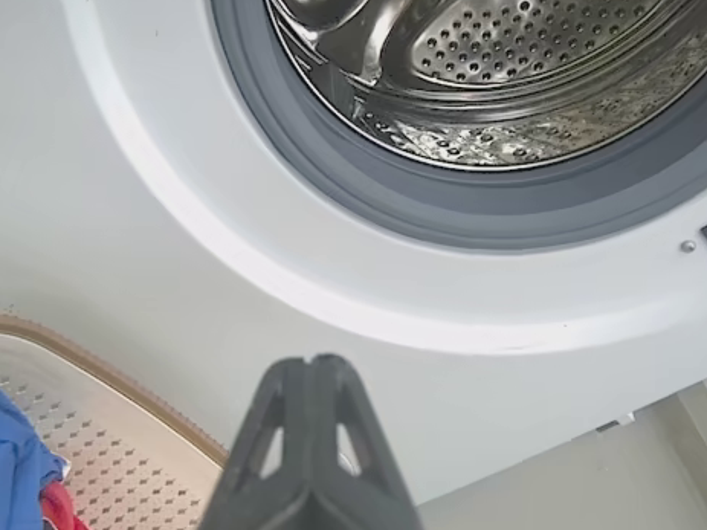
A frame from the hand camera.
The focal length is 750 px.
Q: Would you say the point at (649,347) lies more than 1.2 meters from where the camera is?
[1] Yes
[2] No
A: [2]
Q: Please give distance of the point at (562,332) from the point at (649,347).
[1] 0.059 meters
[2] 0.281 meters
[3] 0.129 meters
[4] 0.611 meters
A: [1]
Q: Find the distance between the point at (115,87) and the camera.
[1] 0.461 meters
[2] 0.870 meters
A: [1]
